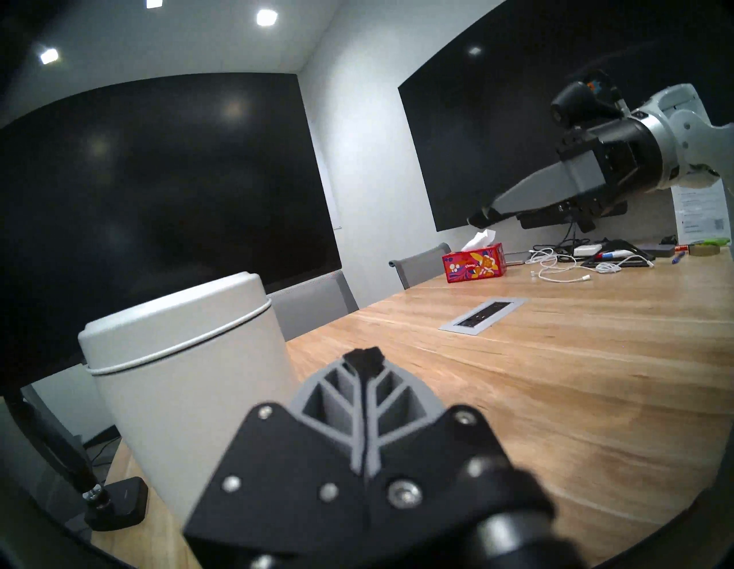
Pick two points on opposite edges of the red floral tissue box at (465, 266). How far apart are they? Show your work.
True span ≈ 24.2 cm
Endpoints: (444, 271), (504, 258)
Apparent span = sqrt((504 - 444)^2 + (271 - 258)^2) = 61 px
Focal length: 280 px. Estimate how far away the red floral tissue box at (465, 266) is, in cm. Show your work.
Depth = focal length * true span / apparent span = 280 * 24.2 / 61 = 111.1 cm
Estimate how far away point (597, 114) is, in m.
0.204
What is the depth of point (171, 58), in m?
1.955
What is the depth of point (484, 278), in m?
1.109
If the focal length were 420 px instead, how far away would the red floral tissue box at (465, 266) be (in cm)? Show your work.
Depth = focal length * true span / apparent span = 420 * 24.2 / 61 = 166.6 cm
